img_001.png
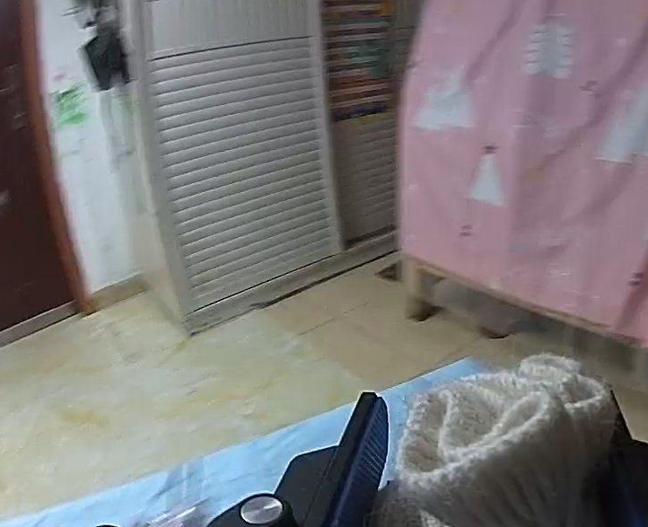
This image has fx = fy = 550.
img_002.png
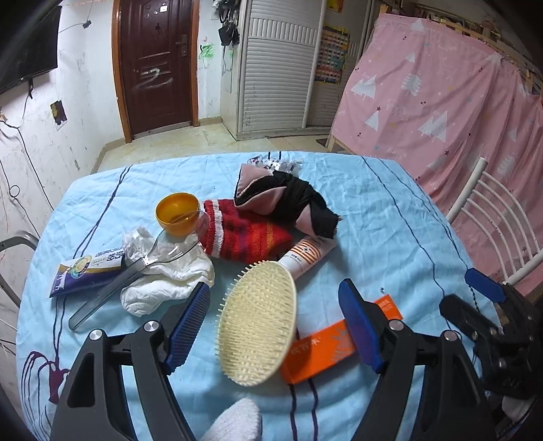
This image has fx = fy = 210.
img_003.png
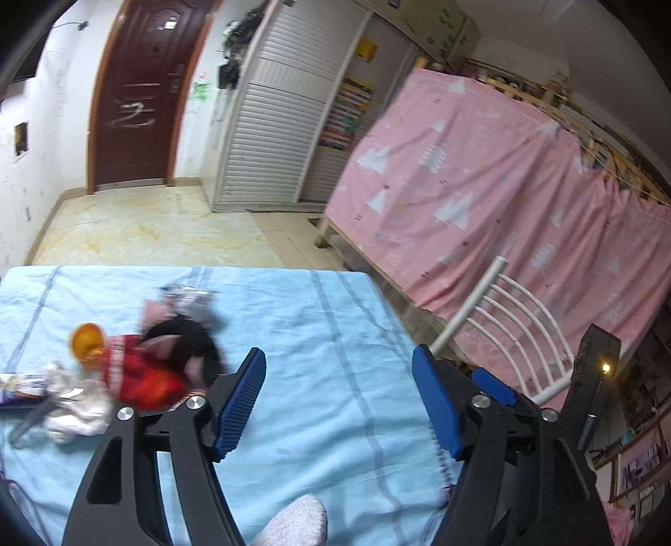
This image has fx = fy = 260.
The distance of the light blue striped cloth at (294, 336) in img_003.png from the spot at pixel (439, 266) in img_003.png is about 1.14 meters.
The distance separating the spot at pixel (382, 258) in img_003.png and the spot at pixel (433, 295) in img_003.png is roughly 0.39 meters.
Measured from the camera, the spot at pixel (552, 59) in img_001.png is 1.31 meters away.
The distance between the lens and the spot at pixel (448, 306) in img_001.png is 1.90 meters.
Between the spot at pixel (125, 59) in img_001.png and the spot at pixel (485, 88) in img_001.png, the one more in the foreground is the spot at pixel (485, 88) in img_001.png.
